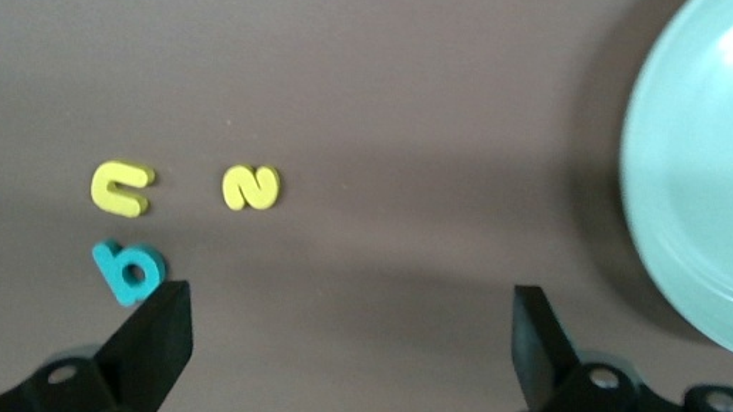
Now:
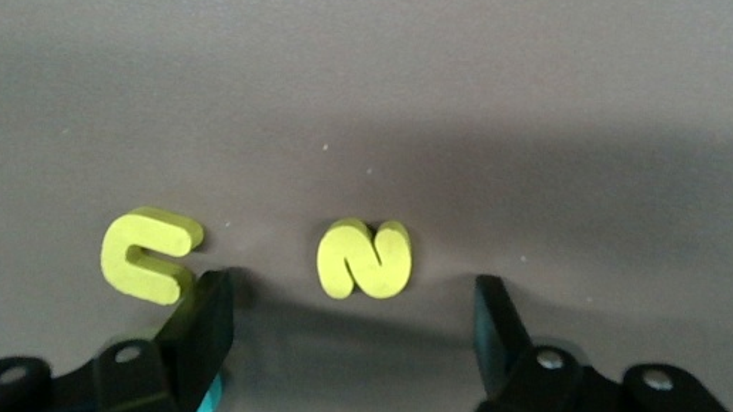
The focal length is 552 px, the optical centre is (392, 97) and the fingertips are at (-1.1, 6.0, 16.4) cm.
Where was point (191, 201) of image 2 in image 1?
[147, 154]
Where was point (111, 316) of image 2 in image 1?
[95, 227]
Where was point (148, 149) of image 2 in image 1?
[120, 124]
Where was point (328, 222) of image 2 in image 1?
[229, 164]
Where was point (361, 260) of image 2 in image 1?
[248, 186]
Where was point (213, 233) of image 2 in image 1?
[161, 173]
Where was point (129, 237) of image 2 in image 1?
[109, 176]
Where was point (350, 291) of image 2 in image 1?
[242, 205]
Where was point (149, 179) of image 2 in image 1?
[121, 141]
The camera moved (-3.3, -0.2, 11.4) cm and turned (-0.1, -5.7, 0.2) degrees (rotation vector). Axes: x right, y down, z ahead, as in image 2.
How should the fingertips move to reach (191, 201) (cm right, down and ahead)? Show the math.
Same point in image 1: (147, 154)
Lens distortion: small
Corrected for the turn = (147, 154) rotated by (0.1, 5.7, -0.2) degrees = (210, 152)
Shift in y = 152 - 201 = -49 px
Pixels from centre = 152 - 97 = 55 px
Depth = (focal length * move down - pixels from centre * move ahead) / shift = (552 * (-0.2) - 55 * 11.4) / (-49) = (-110.4 - 627) / (-49) = -737.4 / (-49) = 15.0 cm
Right of the camera = (x - centre x) * depth / focal length = (191 - 392) * 15.0 / 552 = -5.5 cm
Down from the camera = (y - centre y) * depth / focal length = (201 - 97) * 15.0 / 552 = 2.8 cm
From the fingertips = (right, down, depth) - fingertips = (-5.5, 2.8, 15.0) - (-1.1, 6.0, 16.4) = (-4.4, -3.2, -1.4) cm
Between the fingers? no
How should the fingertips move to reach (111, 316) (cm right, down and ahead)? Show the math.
Same point in image 1: (95, 227)
Lens distortion: small
Corrected for the turn = (95, 227) rotated by (0.1, 5.7, -0.2) degrees = (163, 221)
Shift in y = 221 - 316 = -95 px
Pixels from centre = 221 - 97 = 124 px
Depth = (focal length * move down - pixels from centre * move ahead) / shift = (552 * (-0.2) - 124 * 11.4) / (-95) = (-110.4 - 1413.6) / (-95) = -1524 / (-95) = 16.0 cm
Right of the camera ≈ -8.3 cm
Down from the camera ≈ 6.4 cm
From the fingertips = (right, down, depth) - fingertips = (-8.3, 6.4, 16.0) - (-1.1, 6.0, 16.4) = (-7.2, 0.4, -0.4) cm
Between the fingers? no
